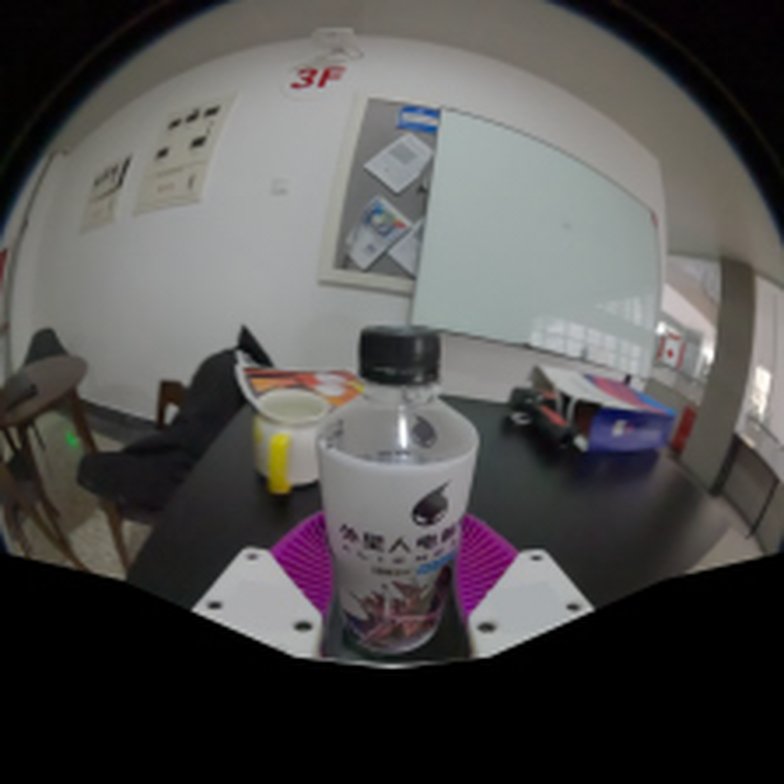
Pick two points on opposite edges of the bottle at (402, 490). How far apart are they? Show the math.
Physical size ≈ 4.9 cm
Edge pixels: (323, 490), (467, 490)
Size in the image = 467 − 323 = 144 px
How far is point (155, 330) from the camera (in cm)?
128.7
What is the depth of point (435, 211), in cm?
86.8
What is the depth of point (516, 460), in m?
0.47
